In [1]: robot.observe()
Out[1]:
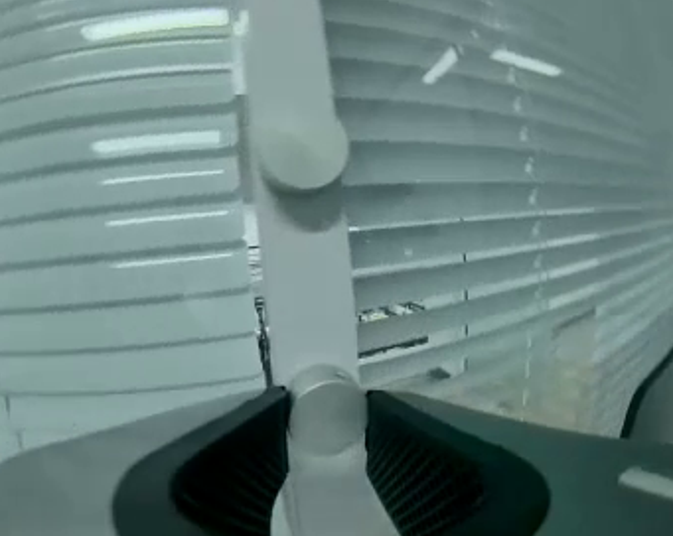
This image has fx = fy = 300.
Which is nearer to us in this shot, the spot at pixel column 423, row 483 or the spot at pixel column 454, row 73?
The spot at pixel column 423, row 483, I think.

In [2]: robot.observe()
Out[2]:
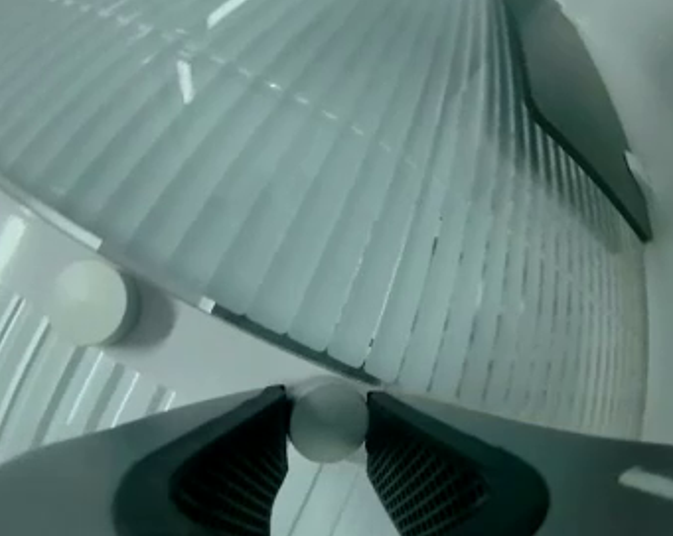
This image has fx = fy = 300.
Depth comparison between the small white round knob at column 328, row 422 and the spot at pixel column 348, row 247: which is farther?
The spot at pixel column 348, row 247.

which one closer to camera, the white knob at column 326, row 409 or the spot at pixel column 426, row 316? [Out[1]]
The nearer one is the white knob at column 326, row 409.

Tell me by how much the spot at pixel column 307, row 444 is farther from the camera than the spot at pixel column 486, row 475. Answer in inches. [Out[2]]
Approximately 2.1 inches.

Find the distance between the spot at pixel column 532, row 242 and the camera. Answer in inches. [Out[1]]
Roughly 6.9 inches from the viewpoint.

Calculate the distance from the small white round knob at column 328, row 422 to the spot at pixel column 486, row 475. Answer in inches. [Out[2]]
roughly 2.5 inches

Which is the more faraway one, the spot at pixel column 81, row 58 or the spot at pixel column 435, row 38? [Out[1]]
The spot at pixel column 435, row 38 sits farther back.

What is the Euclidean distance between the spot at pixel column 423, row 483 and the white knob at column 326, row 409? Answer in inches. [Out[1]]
Close to 1.6 inches.

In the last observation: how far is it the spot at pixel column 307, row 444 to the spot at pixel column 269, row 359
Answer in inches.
roughly 1.4 inches

